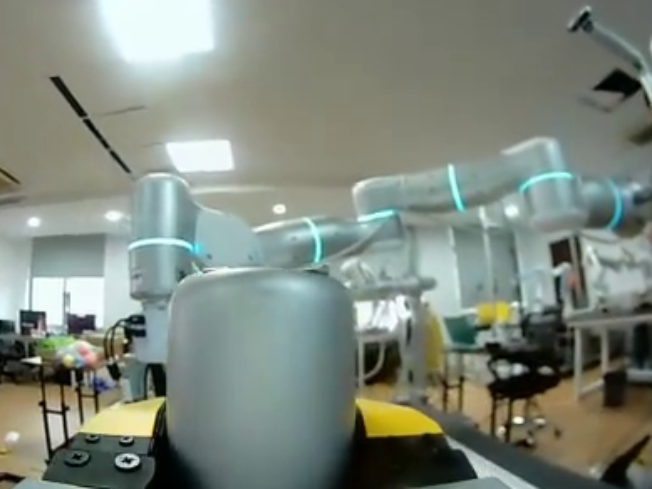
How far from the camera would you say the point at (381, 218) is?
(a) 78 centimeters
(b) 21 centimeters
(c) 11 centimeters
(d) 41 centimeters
a
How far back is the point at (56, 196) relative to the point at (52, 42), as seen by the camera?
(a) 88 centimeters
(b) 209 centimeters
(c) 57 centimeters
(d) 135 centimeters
b
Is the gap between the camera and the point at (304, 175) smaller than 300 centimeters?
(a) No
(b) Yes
a
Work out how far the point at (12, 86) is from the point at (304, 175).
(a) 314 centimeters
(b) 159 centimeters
a
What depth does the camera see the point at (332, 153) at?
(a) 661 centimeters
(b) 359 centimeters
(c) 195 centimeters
b
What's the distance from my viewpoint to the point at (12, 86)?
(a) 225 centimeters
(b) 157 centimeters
b
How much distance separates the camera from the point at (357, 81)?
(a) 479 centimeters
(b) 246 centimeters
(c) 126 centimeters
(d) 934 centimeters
b
